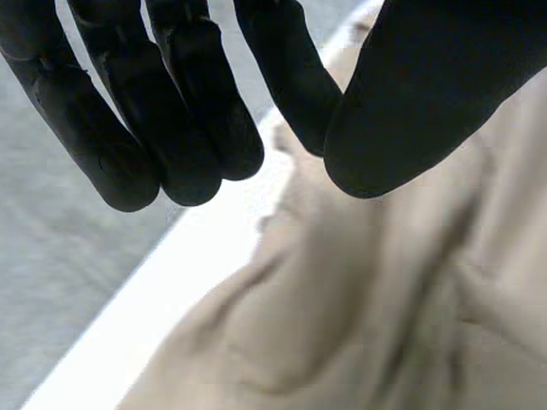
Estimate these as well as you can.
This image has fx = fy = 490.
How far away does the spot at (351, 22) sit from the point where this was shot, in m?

0.844 meters.

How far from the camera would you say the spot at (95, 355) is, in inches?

21.0 inches.

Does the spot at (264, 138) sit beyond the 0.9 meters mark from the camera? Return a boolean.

False

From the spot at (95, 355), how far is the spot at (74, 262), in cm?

12.6 centimeters.

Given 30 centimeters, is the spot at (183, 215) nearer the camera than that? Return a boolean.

False

